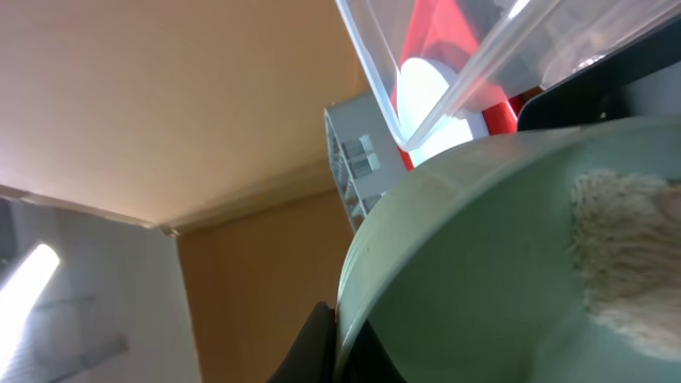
The estimated depth of the point at (52, 78) from the camera is 19.1 inches.
Looking through the camera, the point at (259, 159) is about 37.9 inches away.
The camera depth at the point at (65, 272) is 91.5 inches.
Between the point at (159, 42) and the point at (306, 94), the greater distance from the camera belongs to the point at (306, 94).
Seen from the camera, the point at (244, 348) lies at a depth of 43.0 inches.
The distance from the camera to the point at (272, 217) is 47.4 inches.
